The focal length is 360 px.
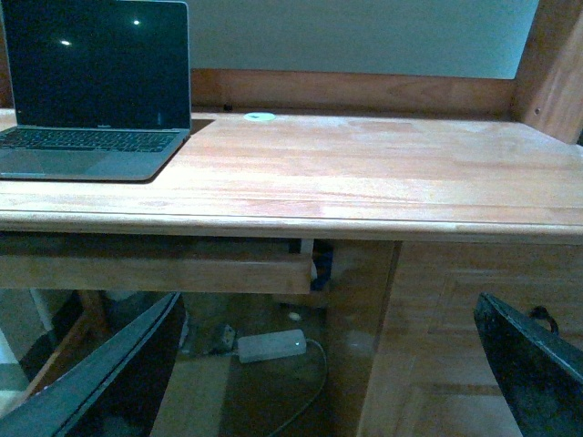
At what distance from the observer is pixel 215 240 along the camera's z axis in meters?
0.397

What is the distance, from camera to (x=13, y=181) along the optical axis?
432mm

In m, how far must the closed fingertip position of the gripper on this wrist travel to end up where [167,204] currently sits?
0.332

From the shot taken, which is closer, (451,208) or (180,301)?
(180,301)

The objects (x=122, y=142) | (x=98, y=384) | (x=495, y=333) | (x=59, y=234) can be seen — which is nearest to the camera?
(x=98, y=384)

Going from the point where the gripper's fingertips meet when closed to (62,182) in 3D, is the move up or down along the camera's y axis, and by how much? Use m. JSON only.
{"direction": "up", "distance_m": 0.071}

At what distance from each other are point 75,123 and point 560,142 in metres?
0.835

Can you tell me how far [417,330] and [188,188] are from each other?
0.340m

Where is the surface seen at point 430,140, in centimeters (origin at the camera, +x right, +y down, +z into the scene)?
(24.1, -14.3, 62.8)

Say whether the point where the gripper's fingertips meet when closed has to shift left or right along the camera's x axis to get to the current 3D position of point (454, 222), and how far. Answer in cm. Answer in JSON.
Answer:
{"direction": "right", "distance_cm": 16.2}

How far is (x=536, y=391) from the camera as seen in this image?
0.078 m

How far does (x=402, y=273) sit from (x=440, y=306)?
0.075m

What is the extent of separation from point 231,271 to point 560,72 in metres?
0.680

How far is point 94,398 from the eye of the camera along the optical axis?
6.3cm

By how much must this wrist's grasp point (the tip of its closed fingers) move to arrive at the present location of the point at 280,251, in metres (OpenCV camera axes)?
(-0.021, 0.009, 0.298)

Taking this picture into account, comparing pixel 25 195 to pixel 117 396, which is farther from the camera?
pixel 25 195

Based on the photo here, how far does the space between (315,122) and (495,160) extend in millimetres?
325

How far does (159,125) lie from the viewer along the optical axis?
2.002 ft

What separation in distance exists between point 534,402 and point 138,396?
0.282 feet

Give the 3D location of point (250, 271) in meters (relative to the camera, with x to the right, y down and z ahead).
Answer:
(-0.045, 0.053, 0.396)

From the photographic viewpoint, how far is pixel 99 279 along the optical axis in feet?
1.301

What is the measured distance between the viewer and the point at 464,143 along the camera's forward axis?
2.035 feet

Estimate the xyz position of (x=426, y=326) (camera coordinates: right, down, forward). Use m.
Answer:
(0.172, 0.132, 0.461)

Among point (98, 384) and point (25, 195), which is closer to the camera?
point (98, 384)

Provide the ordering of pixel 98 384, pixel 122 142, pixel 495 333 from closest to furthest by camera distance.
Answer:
pixel 98 384 < pixel 495 333 < pixel 122 142

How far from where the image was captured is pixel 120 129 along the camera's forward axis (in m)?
0.599

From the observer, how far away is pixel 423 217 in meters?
0.387
